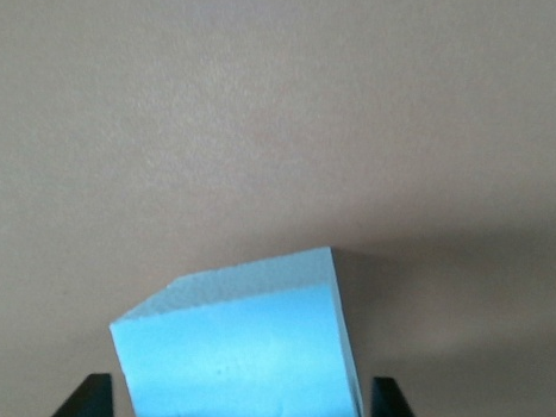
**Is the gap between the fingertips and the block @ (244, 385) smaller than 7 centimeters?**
yes

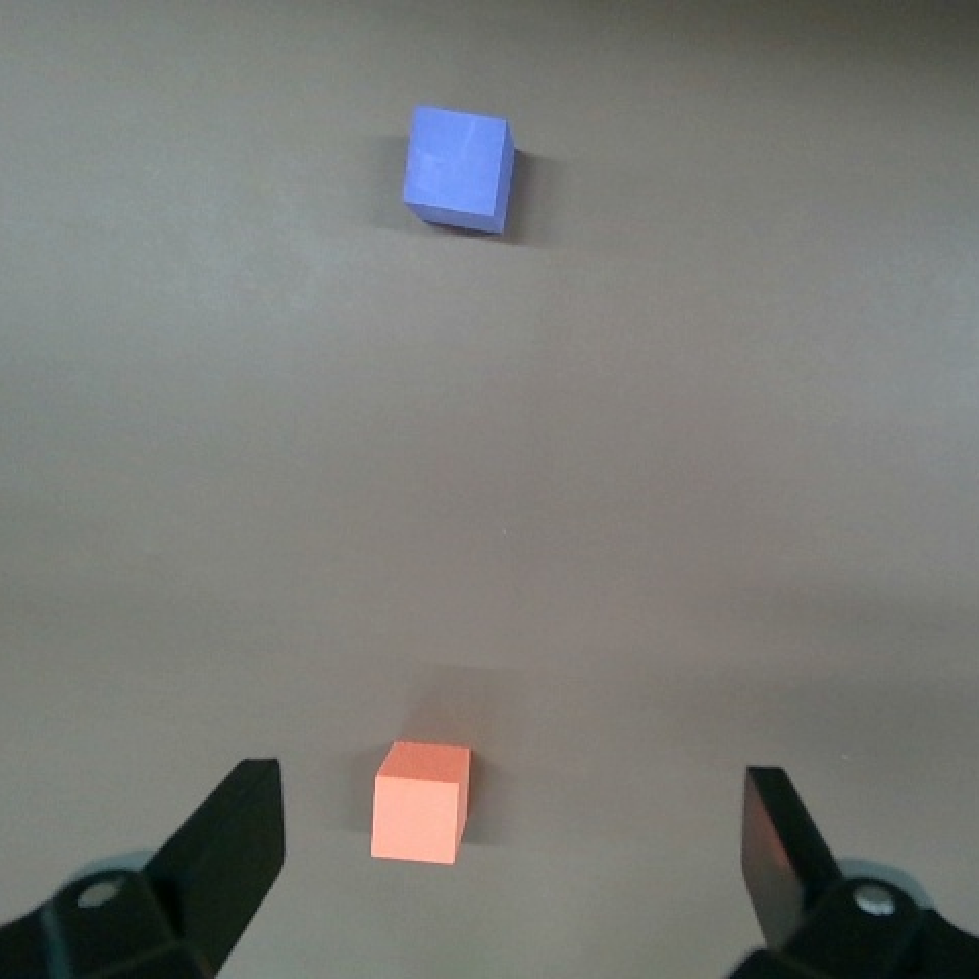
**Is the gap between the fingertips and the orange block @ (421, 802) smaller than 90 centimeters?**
yes

